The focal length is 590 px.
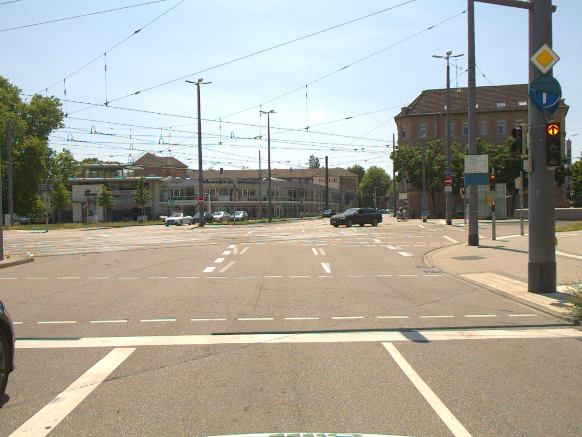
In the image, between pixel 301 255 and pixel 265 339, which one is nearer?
pixel 265 339

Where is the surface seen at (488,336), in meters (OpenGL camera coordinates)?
(2.55, -1.45, -7.62)

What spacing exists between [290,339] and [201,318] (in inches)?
79.6

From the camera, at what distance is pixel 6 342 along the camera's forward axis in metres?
4.60

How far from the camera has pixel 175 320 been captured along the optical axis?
27.4 feet

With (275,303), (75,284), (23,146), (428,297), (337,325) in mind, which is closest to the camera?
(337,325)

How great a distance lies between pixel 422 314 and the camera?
9.10m

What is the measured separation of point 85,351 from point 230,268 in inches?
391

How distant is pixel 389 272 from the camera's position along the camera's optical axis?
1562 centimetres

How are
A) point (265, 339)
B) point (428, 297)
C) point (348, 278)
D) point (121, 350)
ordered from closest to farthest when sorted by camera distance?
point (121, 350), point (265, 339), point (428, 297), point (348, 278)

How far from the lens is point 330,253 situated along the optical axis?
2197cm

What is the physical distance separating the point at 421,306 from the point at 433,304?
280 millimetres

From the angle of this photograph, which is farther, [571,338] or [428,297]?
[428,297]

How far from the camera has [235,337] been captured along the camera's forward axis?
7.25 meters

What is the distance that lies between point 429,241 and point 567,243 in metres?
6.69

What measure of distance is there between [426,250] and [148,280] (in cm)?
1297

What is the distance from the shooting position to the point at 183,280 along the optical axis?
13.7 meters

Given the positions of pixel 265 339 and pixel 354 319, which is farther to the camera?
pixel 354 319

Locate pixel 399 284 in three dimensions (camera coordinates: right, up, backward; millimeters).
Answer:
(2400, -1394, -13030)

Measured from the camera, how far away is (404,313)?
9.24m

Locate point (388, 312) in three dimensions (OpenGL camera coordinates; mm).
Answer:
(1543, -1410, -9311)

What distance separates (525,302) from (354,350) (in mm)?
5153

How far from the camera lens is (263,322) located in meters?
8.33
